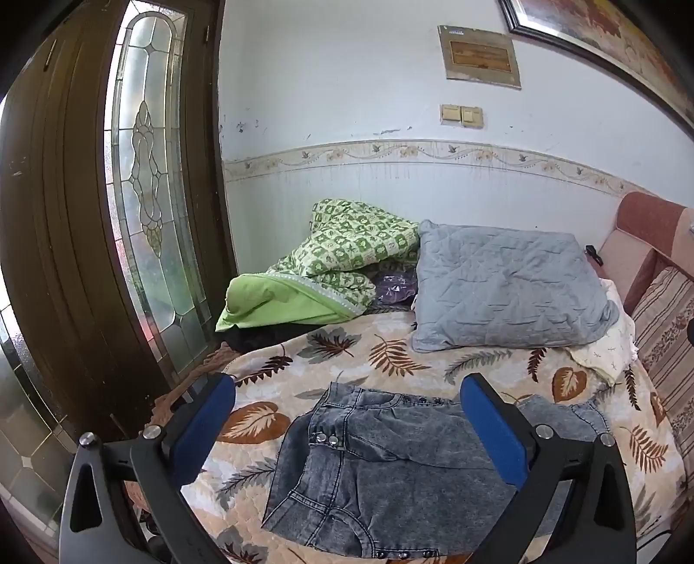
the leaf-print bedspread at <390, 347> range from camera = 677 millimeters.
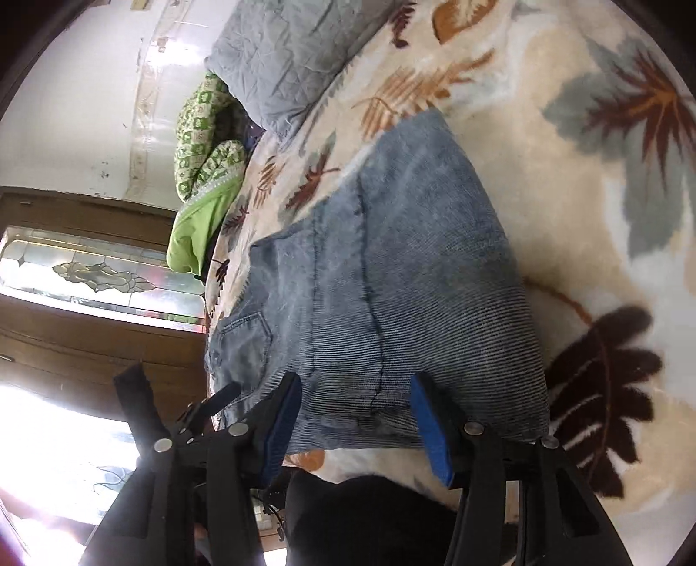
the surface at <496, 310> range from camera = 96 millimeters.
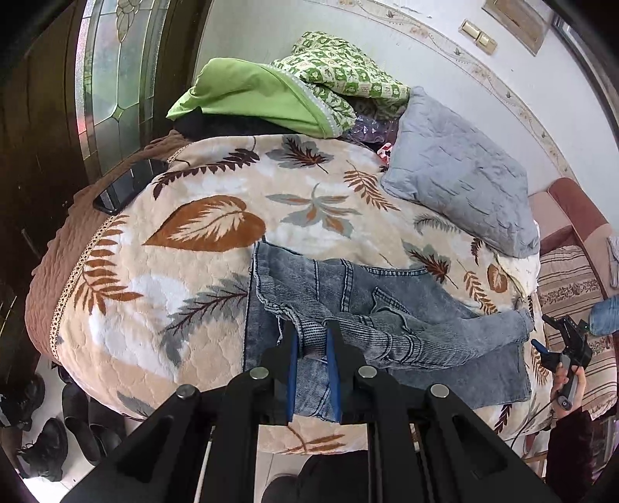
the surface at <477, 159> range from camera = 545 millimeters.
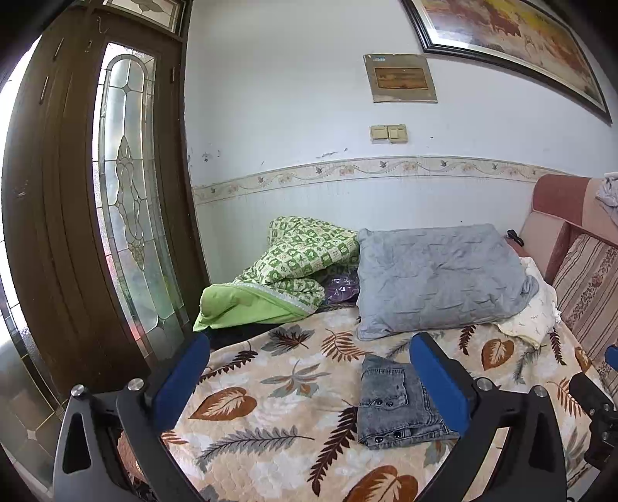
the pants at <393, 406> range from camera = 381 millimeters.
